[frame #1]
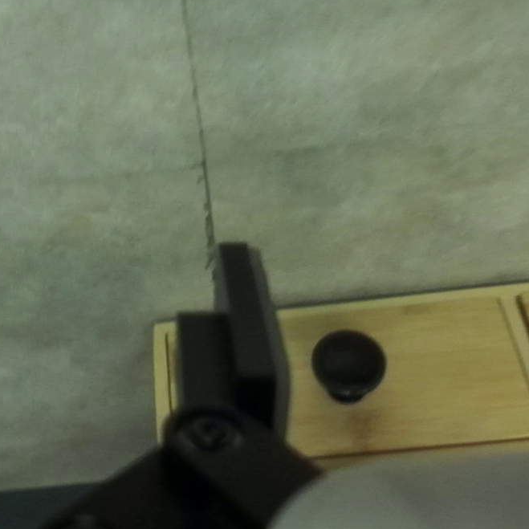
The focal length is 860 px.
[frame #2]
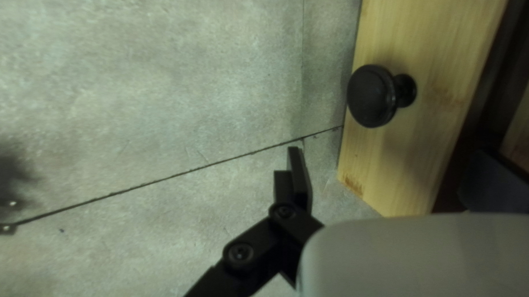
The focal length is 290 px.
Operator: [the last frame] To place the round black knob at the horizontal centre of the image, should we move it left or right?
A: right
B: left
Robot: B
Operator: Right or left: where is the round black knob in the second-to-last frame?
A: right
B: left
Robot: A
